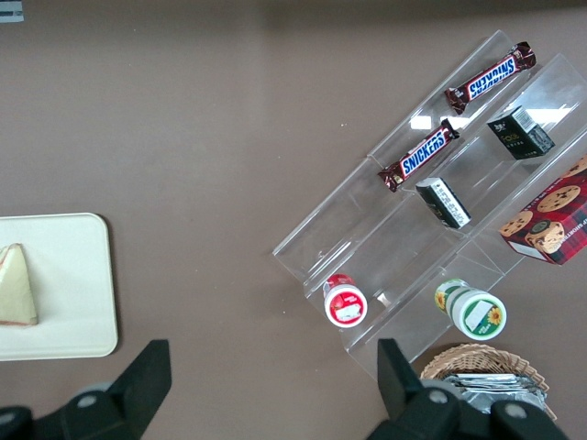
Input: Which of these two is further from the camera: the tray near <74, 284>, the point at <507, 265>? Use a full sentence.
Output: Of the tray near <74, 284> and the point at <507, 265>, the one sitting further away is the tray near <74, 284>.
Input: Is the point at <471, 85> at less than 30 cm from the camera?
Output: no
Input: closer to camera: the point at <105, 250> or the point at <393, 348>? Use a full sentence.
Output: Of the point at <105, 250> and the point at <393, 348>, the shallower in depth is the point at <393, 348>.
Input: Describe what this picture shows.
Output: A robot's dark gripper is over a brown table with a clear stepped rack of packaged snacks, small boxes and round tubs, a wicker basket, and a white tray with a pale wedge-shaped food item.
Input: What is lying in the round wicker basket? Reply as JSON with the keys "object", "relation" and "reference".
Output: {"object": "shiny silver packet", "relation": "in", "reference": "round wicker basket"}
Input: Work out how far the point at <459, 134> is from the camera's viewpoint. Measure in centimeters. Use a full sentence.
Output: The point at <459, 134> has a depth from the camera of 57.9 cm.
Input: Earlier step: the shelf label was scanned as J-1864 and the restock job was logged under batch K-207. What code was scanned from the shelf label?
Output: The shelf label was scanned as J-1864.
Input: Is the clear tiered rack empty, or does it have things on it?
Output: The clear rack has several things on it.
